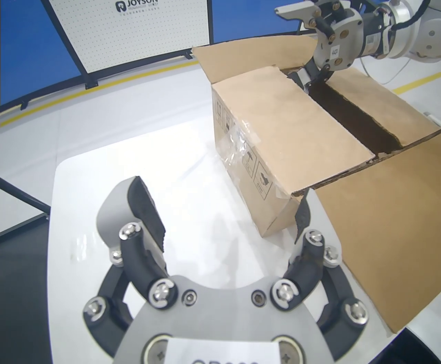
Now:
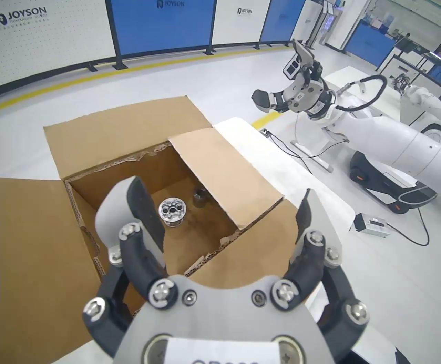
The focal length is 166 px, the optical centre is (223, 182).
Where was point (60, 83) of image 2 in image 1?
[163, 67]
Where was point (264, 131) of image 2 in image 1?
hidden
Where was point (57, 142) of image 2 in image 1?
[206, 53]
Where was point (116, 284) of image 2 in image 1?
on the gripper
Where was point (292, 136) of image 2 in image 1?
hidden
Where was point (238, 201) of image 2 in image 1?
[395, 119]
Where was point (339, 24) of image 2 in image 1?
out of view
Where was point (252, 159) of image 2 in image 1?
hidden
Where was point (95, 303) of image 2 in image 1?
on the gripper
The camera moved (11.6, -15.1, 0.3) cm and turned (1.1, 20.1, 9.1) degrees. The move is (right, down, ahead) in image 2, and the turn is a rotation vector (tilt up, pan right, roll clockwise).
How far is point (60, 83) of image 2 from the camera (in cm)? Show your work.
In image 1: (163, 67)
Lens distortion: too large to triangulate
Depth by eye ~ 152.2 cm
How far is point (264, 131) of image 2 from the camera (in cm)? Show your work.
In image 1: hidden, so can't triangulate
Depth by eye ~ 173.6 cm
